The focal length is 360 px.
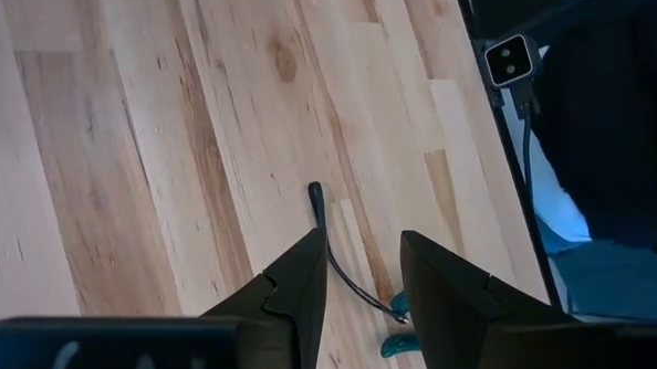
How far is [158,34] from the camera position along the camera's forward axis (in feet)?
0.72

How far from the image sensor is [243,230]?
224mm

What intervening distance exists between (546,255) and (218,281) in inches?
14.61

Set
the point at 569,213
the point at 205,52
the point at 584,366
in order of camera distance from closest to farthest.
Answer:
the point at 584,366, the point at 205,52, the point at 569,213

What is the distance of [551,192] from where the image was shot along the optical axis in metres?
0.40

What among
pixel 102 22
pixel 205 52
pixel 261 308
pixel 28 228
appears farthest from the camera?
pixel 205 52

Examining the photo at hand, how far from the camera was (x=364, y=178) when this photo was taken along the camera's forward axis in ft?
0.93

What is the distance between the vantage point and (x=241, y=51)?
248mm

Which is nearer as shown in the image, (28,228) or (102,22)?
(28,228)

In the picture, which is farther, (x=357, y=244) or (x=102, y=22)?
(x=357, y=244)

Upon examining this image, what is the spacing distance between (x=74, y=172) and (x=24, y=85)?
1.92 inches

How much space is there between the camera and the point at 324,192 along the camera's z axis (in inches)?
10.28

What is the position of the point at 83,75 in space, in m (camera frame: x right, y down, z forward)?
(-0.132, -0.059, 0.194)

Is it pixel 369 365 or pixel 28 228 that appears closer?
pixel 28 228

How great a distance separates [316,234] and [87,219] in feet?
0.47

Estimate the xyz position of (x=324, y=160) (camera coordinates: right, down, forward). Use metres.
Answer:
(-0.003, -0.018, 0.267)

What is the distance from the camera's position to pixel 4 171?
0.554 feet

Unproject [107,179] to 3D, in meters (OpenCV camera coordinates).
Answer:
(-0.117, -0.003, 0.190)

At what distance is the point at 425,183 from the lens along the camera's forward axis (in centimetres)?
31.9

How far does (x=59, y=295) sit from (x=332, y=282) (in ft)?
0.51

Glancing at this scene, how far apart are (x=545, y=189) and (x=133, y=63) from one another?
1.358 ft

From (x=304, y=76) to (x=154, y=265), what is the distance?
0.17 m

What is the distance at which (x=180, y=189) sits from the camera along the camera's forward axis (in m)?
0.21
